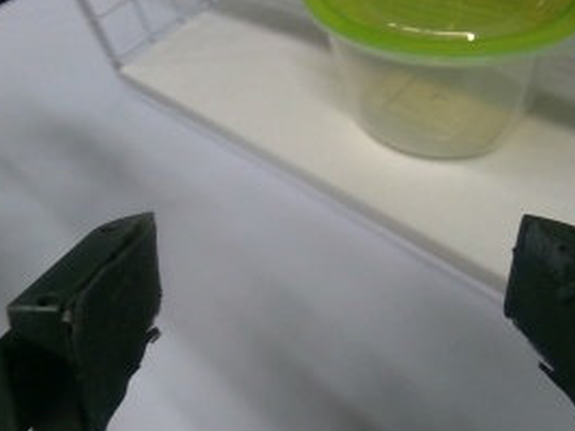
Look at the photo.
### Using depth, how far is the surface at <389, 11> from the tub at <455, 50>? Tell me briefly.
Roughly 3.2 centimeters.

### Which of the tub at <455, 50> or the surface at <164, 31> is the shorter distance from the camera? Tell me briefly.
The tub at <455, 50>, I think.

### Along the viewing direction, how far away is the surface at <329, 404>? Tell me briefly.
Around 15.3 centimeters.

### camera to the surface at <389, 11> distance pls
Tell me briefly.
I'd say 15.9 centimeters.

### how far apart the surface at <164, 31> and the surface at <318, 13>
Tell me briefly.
I'd say 16.6 centimeters.

